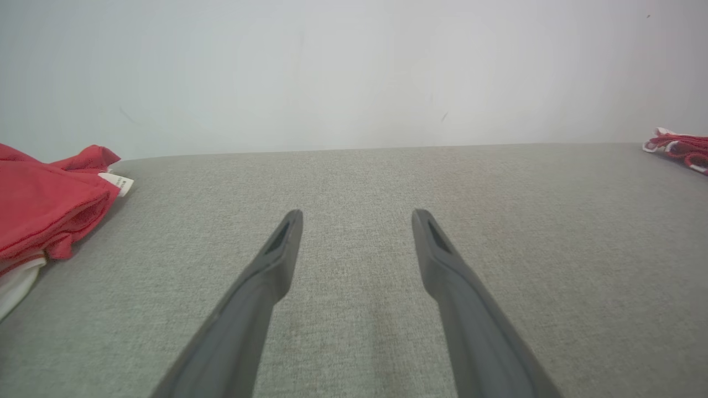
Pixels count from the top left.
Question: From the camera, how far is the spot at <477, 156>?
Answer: 35.3 cm

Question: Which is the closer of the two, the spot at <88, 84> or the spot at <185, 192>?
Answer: The spot at <185, 192>

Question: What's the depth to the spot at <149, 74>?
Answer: 43.0 cm

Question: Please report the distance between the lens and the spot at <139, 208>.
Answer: 24.2 cm

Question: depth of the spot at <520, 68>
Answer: 49.5 cm

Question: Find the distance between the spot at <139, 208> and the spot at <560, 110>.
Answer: 73.8 cm

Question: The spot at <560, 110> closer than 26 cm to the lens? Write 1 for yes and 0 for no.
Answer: 0

